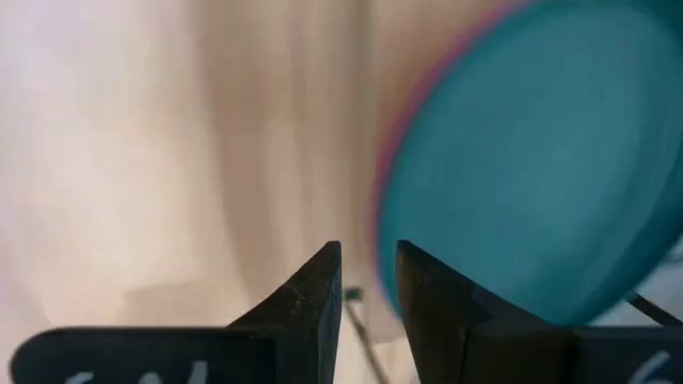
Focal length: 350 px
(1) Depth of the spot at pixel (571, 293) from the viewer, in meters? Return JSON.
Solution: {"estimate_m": 0.275}
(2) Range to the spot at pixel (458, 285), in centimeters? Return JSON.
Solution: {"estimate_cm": 7.5}
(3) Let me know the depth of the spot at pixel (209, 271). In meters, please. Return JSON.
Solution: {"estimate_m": 0.225}
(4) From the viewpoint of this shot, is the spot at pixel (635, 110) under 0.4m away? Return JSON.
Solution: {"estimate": true}
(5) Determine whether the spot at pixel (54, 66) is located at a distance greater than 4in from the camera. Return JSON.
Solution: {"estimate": true}
